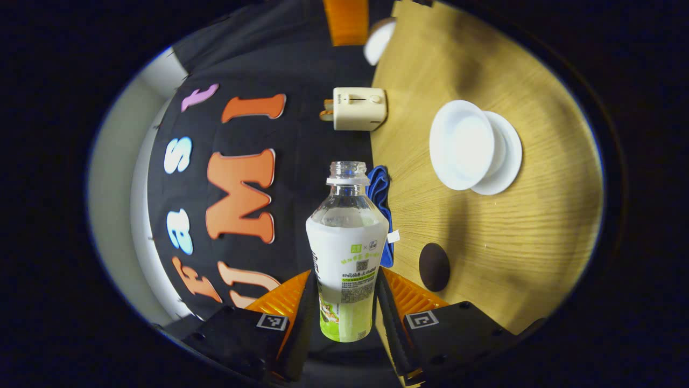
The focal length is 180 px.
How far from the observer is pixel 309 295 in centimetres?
9.3

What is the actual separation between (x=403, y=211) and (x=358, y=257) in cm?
30.6

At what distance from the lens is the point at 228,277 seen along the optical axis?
0.521m

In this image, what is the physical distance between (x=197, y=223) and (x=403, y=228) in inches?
31.34

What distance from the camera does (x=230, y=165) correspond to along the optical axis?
21.87 inches

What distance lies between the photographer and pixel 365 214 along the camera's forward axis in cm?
9.6

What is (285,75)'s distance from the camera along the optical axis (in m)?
0.516

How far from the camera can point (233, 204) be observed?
1.778 feet

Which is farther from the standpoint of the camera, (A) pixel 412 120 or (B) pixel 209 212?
(B) pixel 209 212

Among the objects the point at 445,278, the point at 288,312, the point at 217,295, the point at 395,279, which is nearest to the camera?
the point at 288,312

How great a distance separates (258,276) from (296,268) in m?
0.171

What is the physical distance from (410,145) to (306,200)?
39.0 centimetres

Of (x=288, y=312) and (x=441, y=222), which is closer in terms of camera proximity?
(x=288, y=312)

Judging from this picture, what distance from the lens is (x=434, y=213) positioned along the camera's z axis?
24.2cm

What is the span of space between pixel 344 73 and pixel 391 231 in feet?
2.232

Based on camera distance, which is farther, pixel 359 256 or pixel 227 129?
pixel 227 129

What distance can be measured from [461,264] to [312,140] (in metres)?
0.621

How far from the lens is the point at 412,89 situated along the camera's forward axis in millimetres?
267

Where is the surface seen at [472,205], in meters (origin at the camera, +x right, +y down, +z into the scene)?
(0.144, 0.011, 0.153)

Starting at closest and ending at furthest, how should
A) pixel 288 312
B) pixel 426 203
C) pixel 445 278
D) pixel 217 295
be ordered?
pixel 288 312
pixel 445 278
pixel 426 203
pixel 217 295

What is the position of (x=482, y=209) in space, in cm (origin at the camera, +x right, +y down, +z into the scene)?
(14.5, 1.5, 13.7)

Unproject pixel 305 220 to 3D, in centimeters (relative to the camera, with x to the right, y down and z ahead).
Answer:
(-12.8, 9.1, 56.4)

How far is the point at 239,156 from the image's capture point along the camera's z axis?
1.860 feet
